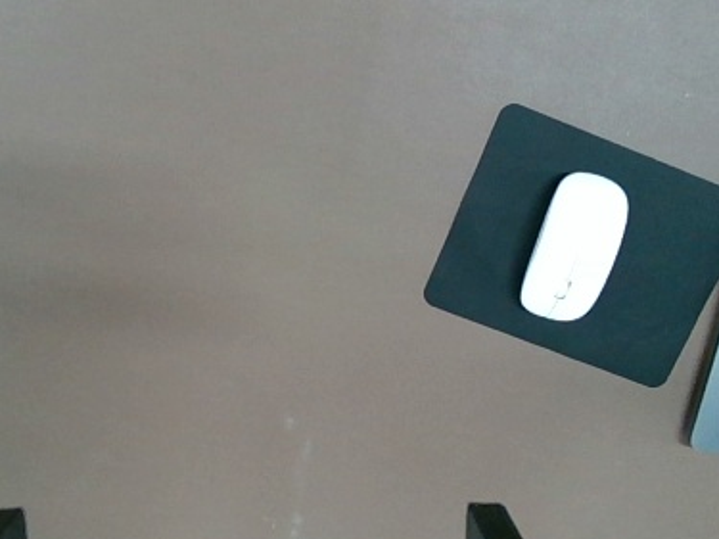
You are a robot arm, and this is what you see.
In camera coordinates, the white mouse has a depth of 21 in.
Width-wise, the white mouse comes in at 2 in.
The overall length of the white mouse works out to 4 in.
